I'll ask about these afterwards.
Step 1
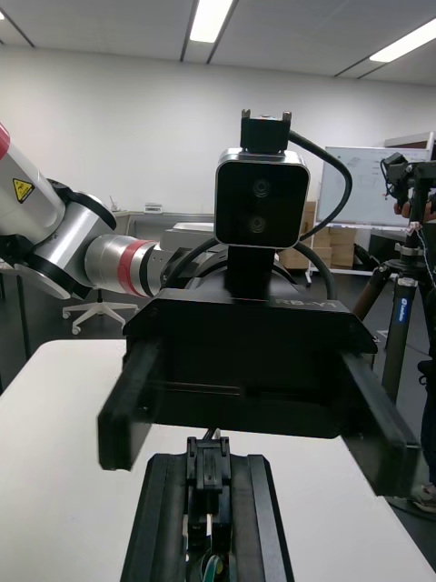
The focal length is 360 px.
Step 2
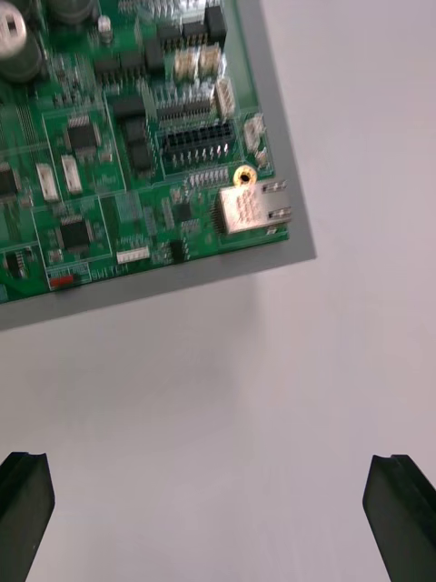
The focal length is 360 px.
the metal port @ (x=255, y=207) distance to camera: 13.3 cm.
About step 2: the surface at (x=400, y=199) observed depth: 29.0 cm.
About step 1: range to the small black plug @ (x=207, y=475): 9.2 cm.
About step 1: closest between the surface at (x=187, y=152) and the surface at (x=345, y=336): The surface at (x=345, y=336).
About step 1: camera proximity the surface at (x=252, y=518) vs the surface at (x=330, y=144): The surface at (x=252, y=518).
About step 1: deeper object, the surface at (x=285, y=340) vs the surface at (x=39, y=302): The surface at (x=39, y=302).
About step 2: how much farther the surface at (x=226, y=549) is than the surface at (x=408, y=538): 20.4 cm.
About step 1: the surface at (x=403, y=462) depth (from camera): 10.9 cm.
